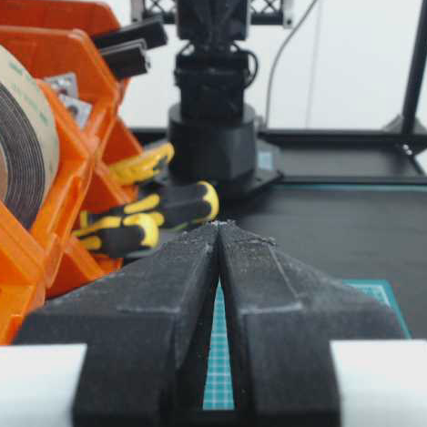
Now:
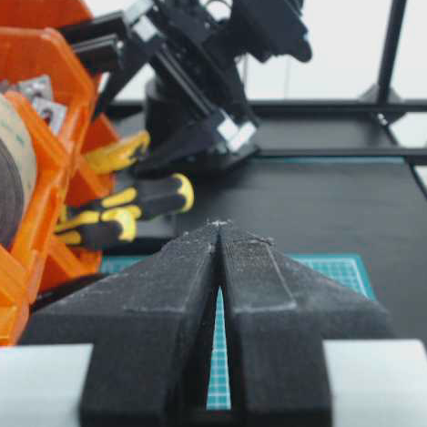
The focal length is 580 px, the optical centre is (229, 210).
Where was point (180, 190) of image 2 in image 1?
[205, 197]
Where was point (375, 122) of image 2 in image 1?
[400, 153]
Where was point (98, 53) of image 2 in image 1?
[126, 54]
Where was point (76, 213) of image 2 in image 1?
[97, 219]
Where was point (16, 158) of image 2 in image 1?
[39, 135]
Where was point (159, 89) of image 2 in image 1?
[184, 112]
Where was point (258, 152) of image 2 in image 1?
[280, 178]
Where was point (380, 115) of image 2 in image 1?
[405, 145]
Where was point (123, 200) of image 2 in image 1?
[145, 207]
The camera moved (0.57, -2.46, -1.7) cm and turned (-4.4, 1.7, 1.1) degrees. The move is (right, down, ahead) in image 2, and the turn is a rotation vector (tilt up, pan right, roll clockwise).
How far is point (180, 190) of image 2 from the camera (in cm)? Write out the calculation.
Same point in image 1: (205, 197)
Lens distortion: small
Corrected for the turn = (205, 197) rotated by (4.4, -1.7, -1.1) degrees = (187, 153)
Parallax in y = 153 - 190 = -37 px
Pixels from centre = 153 - 210 = -57 px
Depth = (focal length * move down - pixels from centre * move ahead) / parallax = (580 * (-2.46) - (-57) * (-1.7)) / (-37) = (-1426.8 - 96.9) / (-37) = -1523.7 / (-37) = 41.2 cm
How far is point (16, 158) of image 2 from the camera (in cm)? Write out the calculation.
Same point in image 1: (39, 135)
Lens distortion: small
Corrected for the turn = (39, 135) rotated by (4.4, -1.7, -1.1) degrees = (15, 92)
Parallax in y = 92 - 158 = -66 px
Pixels from centre = 92 - 210 = -118 px
Depth = (focal length * move down - pixels from centre * move ahead) / parallax = (580 * (-2.46) - (-118) * (-1.7)) / (-66) = (-1426.8 - 200.6) / (-66) = -1627.4 / (-66) = 24.7 cm
